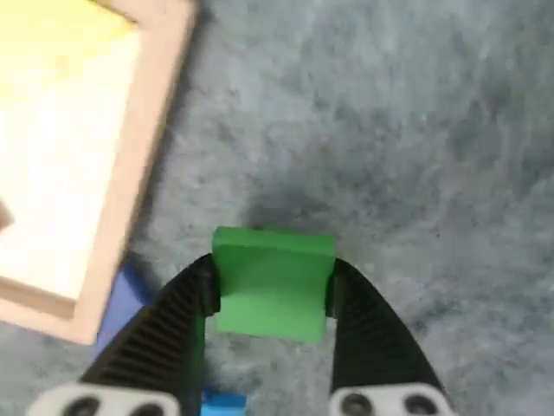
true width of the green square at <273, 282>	0.03 meters.
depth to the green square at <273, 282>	0.12 meters.
